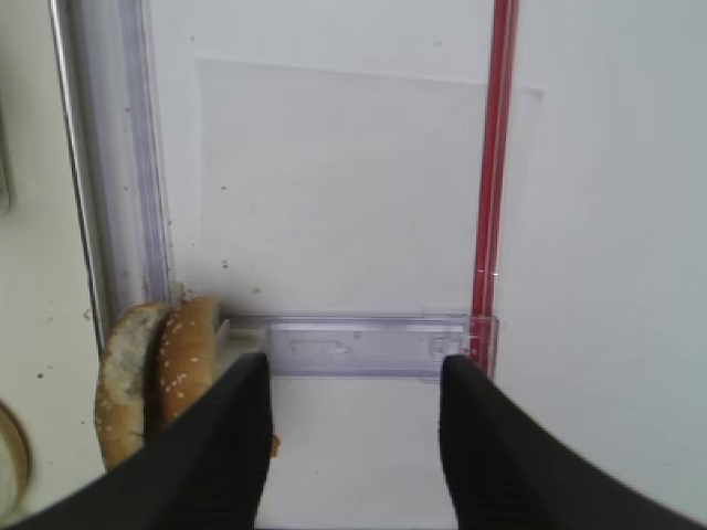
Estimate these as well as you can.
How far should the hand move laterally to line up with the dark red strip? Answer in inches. 2.5 inches to the right, roughly.
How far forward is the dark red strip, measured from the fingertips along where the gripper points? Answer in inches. That'd be 5.9 inches.
